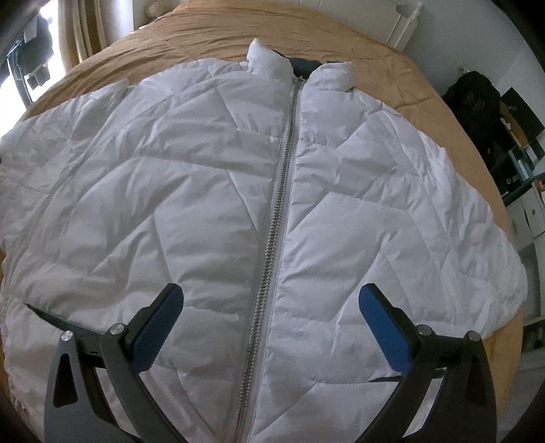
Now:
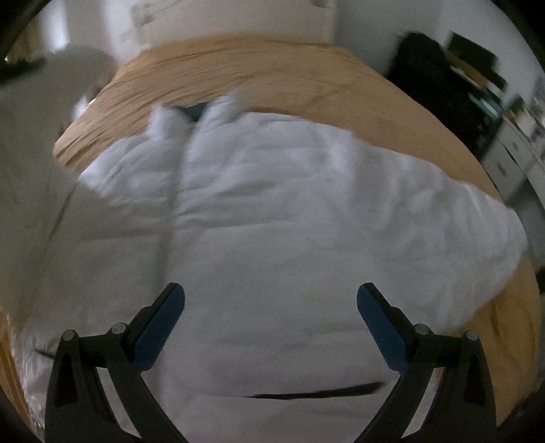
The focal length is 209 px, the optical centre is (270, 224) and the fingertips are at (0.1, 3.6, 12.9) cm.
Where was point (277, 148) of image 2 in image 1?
[394, 139]
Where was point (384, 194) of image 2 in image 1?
[460, 215]
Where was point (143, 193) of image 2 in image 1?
[248, 124]
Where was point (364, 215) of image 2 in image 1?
[450, 228]
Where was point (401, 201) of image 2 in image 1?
[469, 226]
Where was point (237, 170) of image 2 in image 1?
[364, 144]
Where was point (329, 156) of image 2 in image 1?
[431, 165]
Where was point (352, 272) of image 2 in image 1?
[444, 275]
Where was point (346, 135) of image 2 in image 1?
[442, 152]
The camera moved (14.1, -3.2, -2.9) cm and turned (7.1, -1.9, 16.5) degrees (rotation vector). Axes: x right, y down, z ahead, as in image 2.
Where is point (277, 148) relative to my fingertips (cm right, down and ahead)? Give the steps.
In image 1: (394, 139)
Lens distortion: too large to triangulate
Estimated depth ≈ 28.9 cm
Right of the camera ≈ 1.0 cm
Down from the camera ≈ -11.0 cm
From the fingertips = (right, down, depth) - fingertips = (1.0, -11.0, 28.9) - (0.1, 3.6, 12.9) = (0.9, -14.6, 16.0) cm
Between the fingers? no
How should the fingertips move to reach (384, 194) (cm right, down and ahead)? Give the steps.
In image 1: (460, 215)
Lens distortion: too large to triangulate
Estimated depth ≈ 24.4 cm
Right of the camera ≈ 14.9 cm
Down from the camera ≈ -4.0 cm
From the fingertips = (right, down, depth) - fingertips = (14.9, -4.0, 24.4) - (0.1, 3.6, 12.9) = (14.8, -7.6, 11.5) cm
Between the fingers? no
